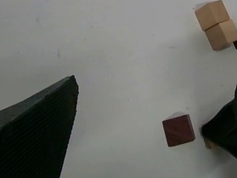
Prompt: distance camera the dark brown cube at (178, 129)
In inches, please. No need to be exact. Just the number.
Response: 15

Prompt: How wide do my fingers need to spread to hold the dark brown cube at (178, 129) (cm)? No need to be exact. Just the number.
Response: 3

